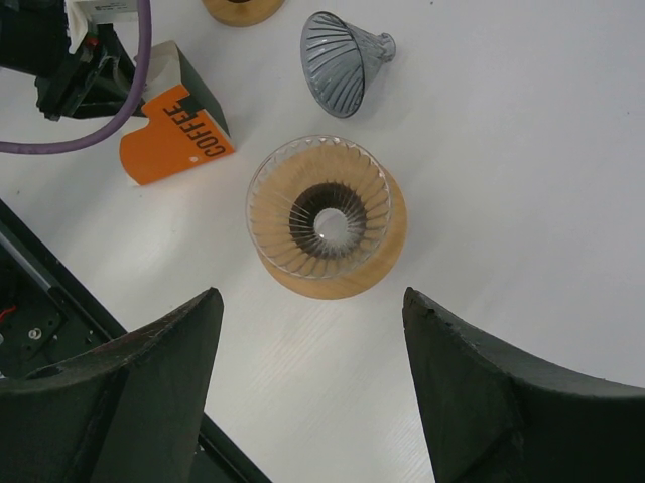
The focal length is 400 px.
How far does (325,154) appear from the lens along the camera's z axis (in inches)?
12.25

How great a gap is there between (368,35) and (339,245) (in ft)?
0.87

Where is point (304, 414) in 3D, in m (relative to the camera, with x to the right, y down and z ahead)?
(-0.019, 0.182, 0.423)

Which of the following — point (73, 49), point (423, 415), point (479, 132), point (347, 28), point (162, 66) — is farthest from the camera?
point (479, 132)

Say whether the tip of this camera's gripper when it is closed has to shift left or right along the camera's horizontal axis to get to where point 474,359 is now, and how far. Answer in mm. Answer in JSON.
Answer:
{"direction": "right", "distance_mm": 36}

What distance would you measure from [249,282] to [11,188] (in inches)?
14.18

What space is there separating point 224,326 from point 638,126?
501 mm

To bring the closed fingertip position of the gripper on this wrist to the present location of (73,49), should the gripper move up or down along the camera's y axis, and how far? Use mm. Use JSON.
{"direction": "up", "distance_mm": 165}

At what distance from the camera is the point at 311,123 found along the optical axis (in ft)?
1.55

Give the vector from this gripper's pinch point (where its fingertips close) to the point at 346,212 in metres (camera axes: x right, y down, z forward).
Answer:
(0.022, -0.045, 0.157)

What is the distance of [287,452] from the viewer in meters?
0.42

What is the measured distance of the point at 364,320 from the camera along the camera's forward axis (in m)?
0.43

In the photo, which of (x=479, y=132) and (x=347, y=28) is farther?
(x=479, y=132)

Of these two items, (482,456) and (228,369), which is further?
(228,369)

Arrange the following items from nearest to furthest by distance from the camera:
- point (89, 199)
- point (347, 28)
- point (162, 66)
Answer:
point (162, 66), point (347, 28), point (89, 199)

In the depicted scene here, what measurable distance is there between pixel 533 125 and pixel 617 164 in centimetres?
9.4

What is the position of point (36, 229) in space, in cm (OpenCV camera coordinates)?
(-37.2, -1.9, 50.8)

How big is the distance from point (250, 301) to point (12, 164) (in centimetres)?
38.8

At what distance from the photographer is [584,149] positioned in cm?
42.0

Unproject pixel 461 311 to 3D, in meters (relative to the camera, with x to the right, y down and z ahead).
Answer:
(0.146, 0.070, 0.415)

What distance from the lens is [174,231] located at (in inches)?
18.82

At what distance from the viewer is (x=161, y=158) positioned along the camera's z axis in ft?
1.47

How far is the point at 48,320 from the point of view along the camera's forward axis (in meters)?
0.47

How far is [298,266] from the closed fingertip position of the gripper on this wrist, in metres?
0.14

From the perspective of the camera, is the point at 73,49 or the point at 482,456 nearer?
the point at 482,456

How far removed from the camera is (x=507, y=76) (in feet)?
1.46

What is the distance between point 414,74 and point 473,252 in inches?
8.59
